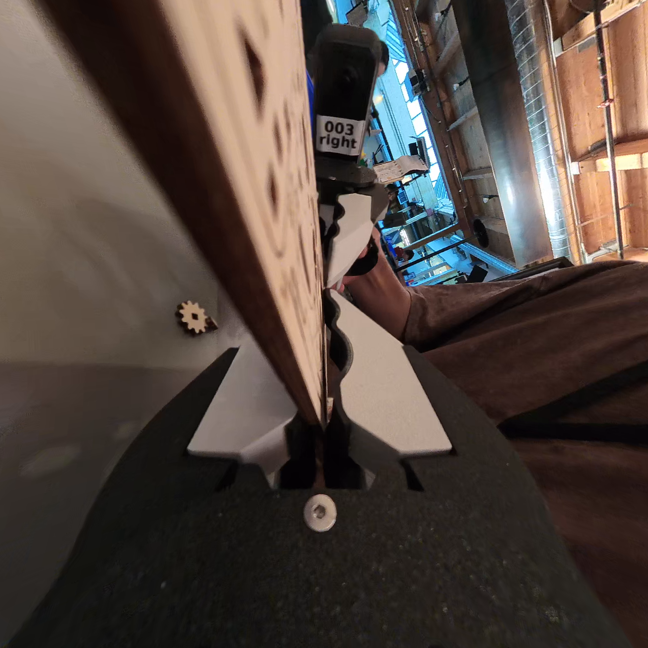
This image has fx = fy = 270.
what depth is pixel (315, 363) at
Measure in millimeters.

Roughly 76 mm.

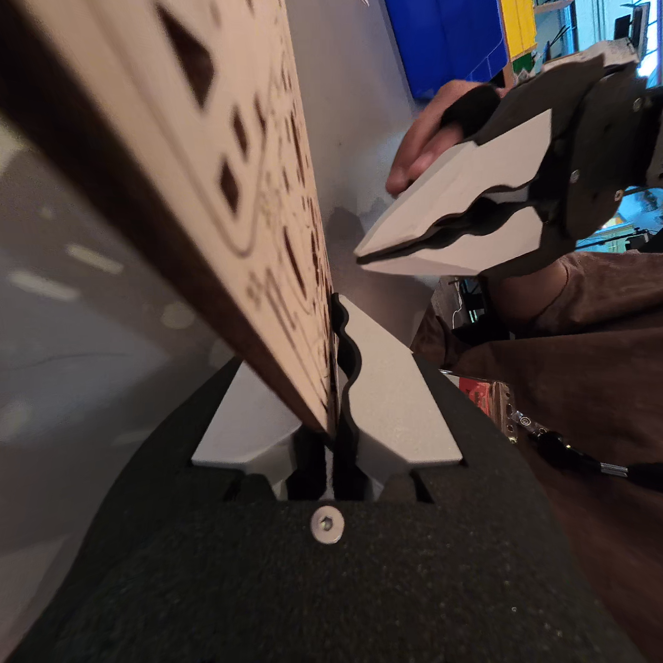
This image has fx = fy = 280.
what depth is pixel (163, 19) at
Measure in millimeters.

Roughly 30 mm.

